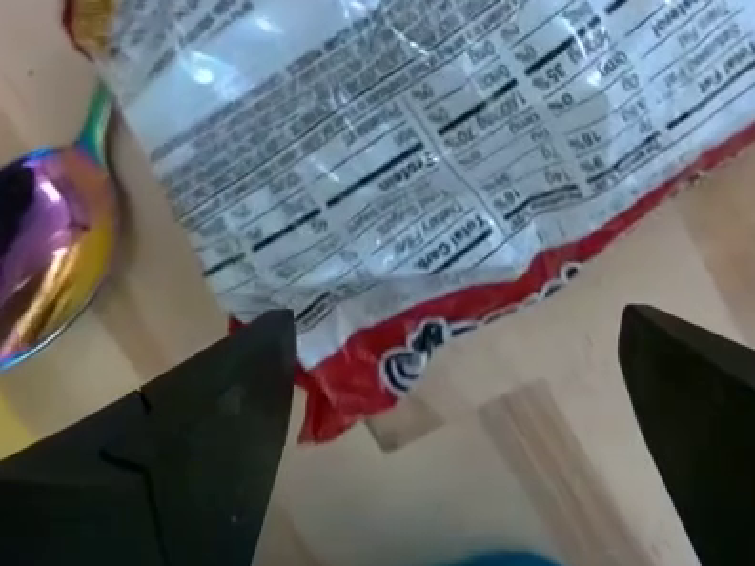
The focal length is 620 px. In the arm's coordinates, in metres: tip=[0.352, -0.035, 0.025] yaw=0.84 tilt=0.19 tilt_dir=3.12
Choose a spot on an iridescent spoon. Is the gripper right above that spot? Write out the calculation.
Iridescent spoon: pixel (6, 279)
Where the gripper would land: (473, 335)
Error right in the image ≈ -0.100 m
Error up in the image ≈ 0.005 m
Image right, in the arm's axes = (cos(yaw), sin(yaw)) = (cos(0.84), sin(0.84)) = (0.667, 0.745)
Image up, in the arm's axes = (-sin(yaw), cos(yaw)) = (-0.745, 0.667)
Move = error right * image right + error up * image up = -0.100 * (0.667, 0.745) + 0.005 * (-0.745, 0.667) = (-0.070, -0.071) m
Goal = tip + move = (0.352, -0.035) + (-0.070, -0.071) = (0.282, -0.106) m
Distance to move = sqrt((-0.070)^2 + (-0.071)^2) = 0.100 m
Lined up (within 0.02 m)? 0.100 >= 0.02, so no
